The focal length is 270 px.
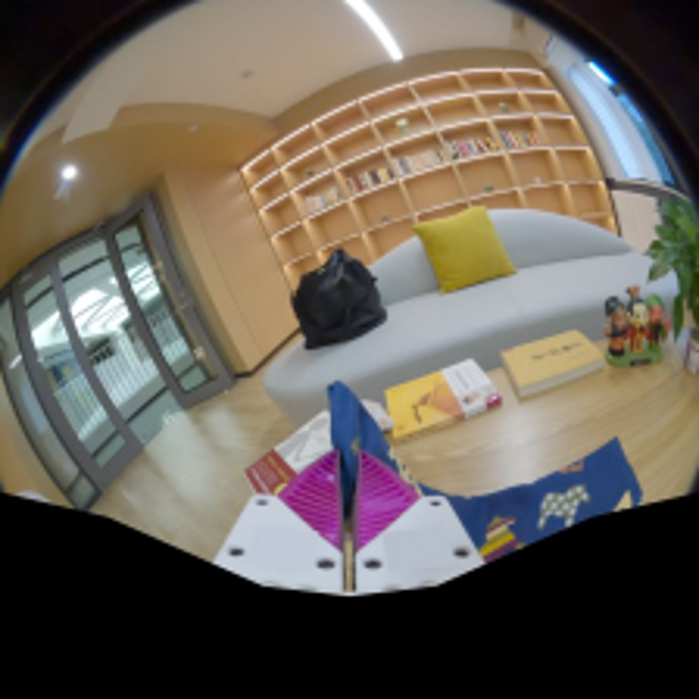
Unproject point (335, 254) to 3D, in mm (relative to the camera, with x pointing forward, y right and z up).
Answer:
(1199, -66, 431)

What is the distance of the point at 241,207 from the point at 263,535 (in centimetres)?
322.5

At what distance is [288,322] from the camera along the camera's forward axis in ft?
10.06

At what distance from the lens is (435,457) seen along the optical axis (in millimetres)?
385

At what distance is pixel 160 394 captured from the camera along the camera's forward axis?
274.7 centimetres

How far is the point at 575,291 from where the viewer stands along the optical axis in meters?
0.72

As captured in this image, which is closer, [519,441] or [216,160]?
[519,441]

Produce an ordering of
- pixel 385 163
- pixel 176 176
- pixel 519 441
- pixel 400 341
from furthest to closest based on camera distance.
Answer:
pixel 385 163 > pixel 176 176 > pixel 400 341 > pixel 519 441

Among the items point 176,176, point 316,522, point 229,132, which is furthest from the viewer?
point 176,176

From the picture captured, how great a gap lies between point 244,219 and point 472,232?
2.46 meters

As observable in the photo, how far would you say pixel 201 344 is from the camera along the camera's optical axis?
2260 mm

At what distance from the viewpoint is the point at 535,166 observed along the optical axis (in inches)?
69.86

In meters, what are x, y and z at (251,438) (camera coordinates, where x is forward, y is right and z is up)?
(1.503, -0.592, -0.539)

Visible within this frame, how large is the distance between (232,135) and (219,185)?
2.194ft

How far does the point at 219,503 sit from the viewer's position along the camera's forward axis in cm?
104.8

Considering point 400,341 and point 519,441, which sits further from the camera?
point 400,341

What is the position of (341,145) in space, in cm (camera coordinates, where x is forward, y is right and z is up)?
(230.9, -8.8, 216.8)

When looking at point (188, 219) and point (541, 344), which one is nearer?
point (541, 344)

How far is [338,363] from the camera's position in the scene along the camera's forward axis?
0.97 metres

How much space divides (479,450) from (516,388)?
0.479 ft

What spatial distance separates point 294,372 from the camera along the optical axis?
1.07 m

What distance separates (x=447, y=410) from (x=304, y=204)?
296.7 centimetres

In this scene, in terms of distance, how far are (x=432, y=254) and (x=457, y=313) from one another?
1.370 feet
